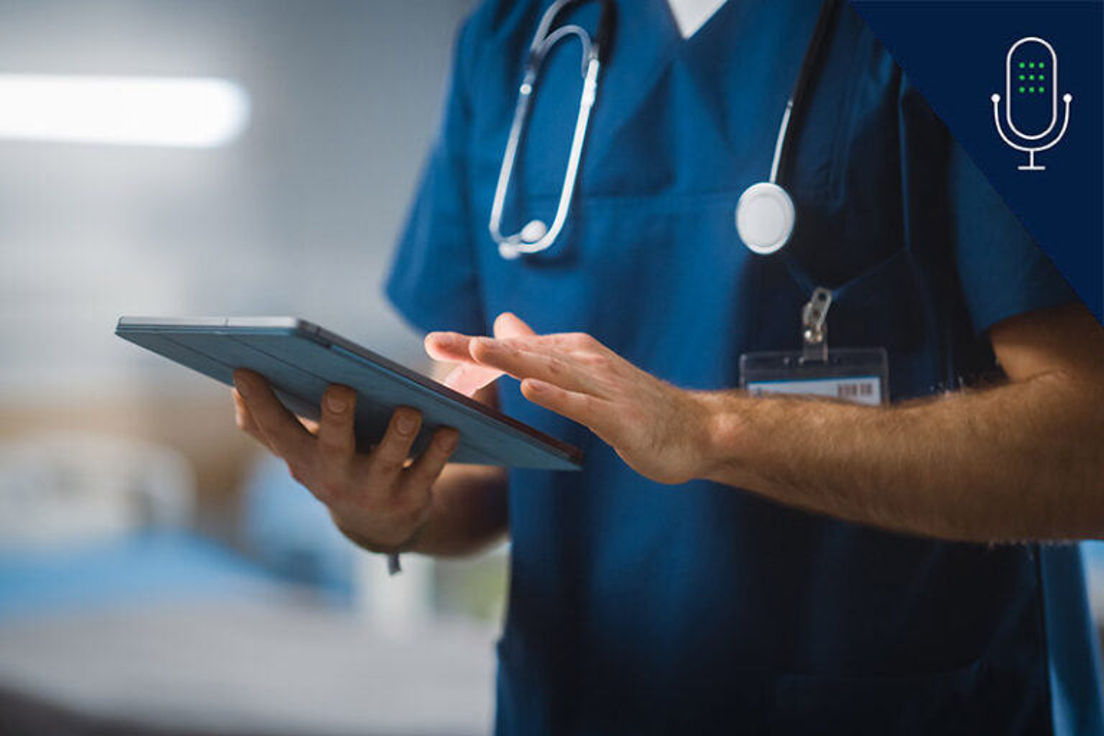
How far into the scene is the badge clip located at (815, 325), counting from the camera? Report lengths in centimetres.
~102.0 centimetres

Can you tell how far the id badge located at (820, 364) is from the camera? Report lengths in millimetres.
~1032 millimetres

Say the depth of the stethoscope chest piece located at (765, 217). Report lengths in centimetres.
~100.2 centimetres

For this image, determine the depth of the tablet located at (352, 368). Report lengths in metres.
~0.884 metres

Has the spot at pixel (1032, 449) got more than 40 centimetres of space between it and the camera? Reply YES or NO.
YES

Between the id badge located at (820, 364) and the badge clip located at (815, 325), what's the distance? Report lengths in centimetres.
~2.7 centimetres

